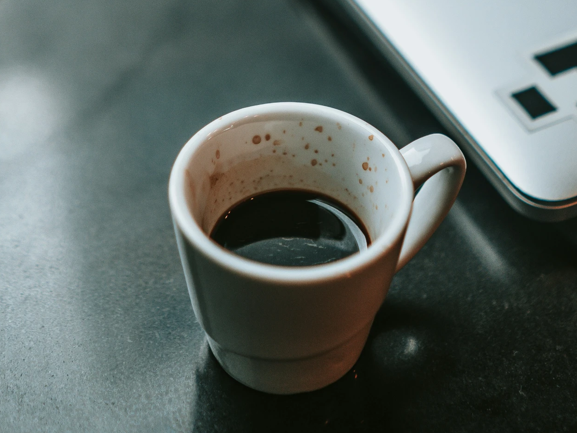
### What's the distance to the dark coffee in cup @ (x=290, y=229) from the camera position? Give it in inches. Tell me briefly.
The dark coffee in cup @ (x=290, y=229) is at a depth of 13.1 in.

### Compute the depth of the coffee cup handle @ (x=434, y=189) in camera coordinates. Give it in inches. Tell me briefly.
The coffee cup handle @ (x=434, y=189) sits 13.2 in from the camera.

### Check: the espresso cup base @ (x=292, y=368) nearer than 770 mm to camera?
yes

